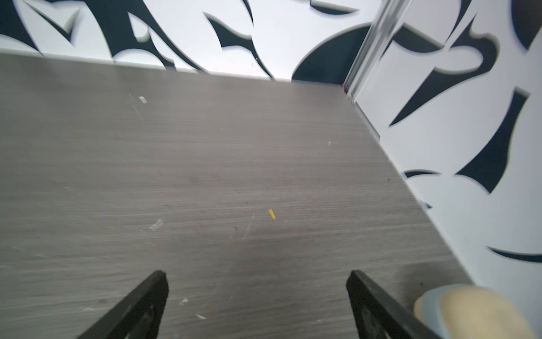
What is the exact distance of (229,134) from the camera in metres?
0.29

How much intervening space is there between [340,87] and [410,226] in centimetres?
31.5

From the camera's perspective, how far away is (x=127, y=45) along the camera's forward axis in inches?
14.70

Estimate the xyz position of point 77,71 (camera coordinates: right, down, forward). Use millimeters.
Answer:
(-310, -161, 323)

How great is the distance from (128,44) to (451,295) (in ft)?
1.88

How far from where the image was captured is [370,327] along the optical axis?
0.08m

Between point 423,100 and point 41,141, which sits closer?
point 41,141

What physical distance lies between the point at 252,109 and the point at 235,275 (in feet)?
0.82

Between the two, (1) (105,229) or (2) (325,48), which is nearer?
(1) (105,229)

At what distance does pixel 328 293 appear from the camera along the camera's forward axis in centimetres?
17.4

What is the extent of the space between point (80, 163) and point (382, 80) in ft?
1.76

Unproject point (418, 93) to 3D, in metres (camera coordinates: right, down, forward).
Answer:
(0.278, -0.127, 0.329)

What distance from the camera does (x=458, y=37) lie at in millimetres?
275

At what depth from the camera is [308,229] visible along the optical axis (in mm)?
210

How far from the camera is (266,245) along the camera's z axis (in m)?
0.19

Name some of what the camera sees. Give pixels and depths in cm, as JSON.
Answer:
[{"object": "beige oblong block", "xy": [475, 311], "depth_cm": 14.7}]

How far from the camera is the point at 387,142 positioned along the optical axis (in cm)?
39.4

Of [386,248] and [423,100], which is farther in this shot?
[423,100]
